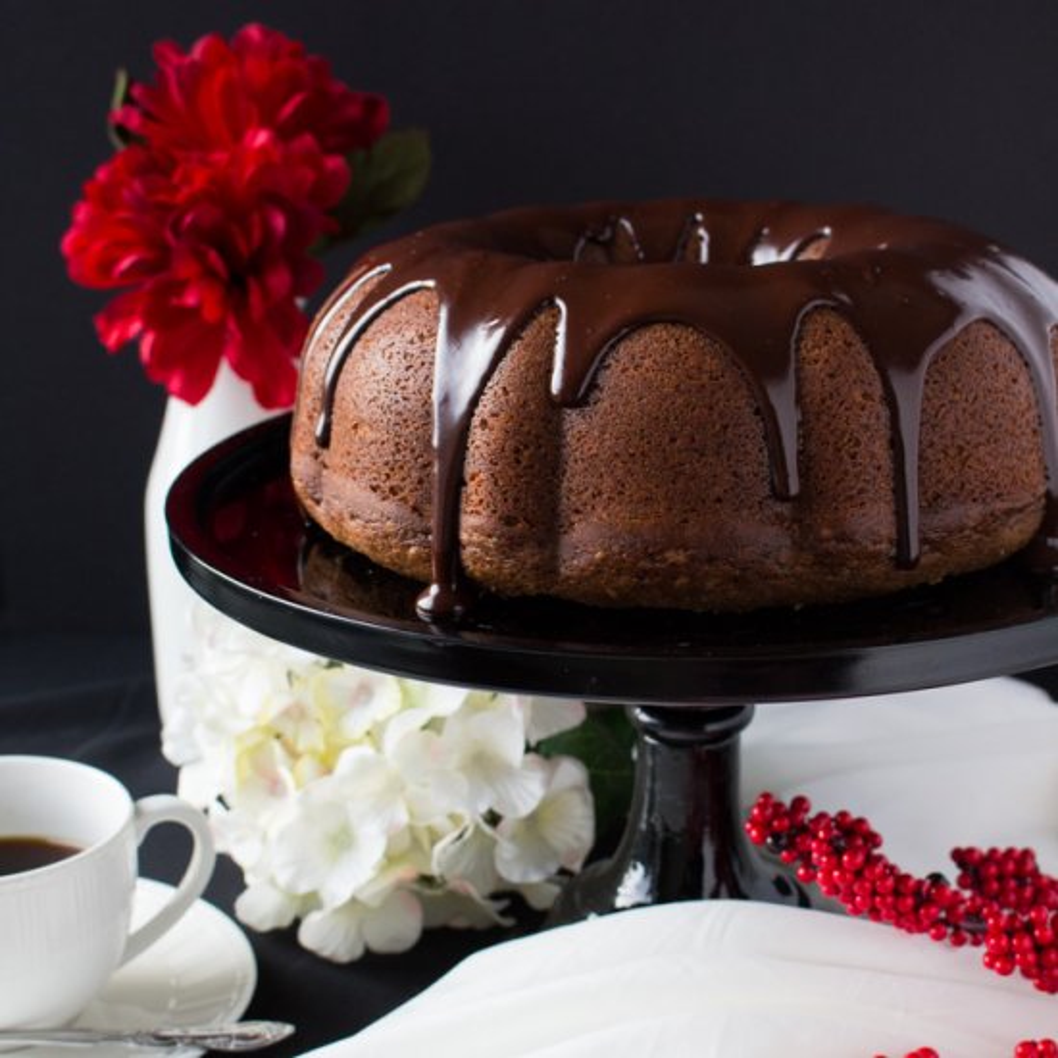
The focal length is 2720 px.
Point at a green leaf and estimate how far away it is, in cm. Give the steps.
Location: (603, 766)
Edges: (591, 708), (616, 839)
Size in pixels = √((616 − 591)² + (839 − 708)²) = 133 px
Real size ≈ 4.5 cm
Depth = focal length × real size / size in pixels = 2720 × 4.5 / 133 = 92.0 cm
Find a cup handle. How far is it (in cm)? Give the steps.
Location: (193, 870)
Edges: (149, 947), (183, 801)
Size in pixels = √((183 − 149)² + (947 − 801)²) = 150 px
Real size ≈ 4.6 cm
Depth = focal length × real size / size in pixels = 2720 × 4.6 / 150 = 83.4 cm
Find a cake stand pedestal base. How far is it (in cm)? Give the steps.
Location: (681, 824)
Edges: (649, 903), (728, 706)
Size in pixels = √((728 − 649)² + (903 − 706)²) = 212 px
Real size ≈ 6.7 cm
Depth = focal length × real size / size in pixels = 2720 × 6.7 / 212 = 86.0 cm
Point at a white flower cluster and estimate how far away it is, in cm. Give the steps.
Location: (372, 791)
Edges: (168, 726), (583, 856)
Size in pixels = √((583 − 168)² + (856 − 726)²) = 435 px
Real size ≈ 14.1 cm
Depth = focal length × real size / size in pixels = 2720 × 14.1 / 435 = 88.2 cm
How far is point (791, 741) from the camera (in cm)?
94.4
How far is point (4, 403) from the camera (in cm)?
122.0
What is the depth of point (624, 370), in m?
0.762
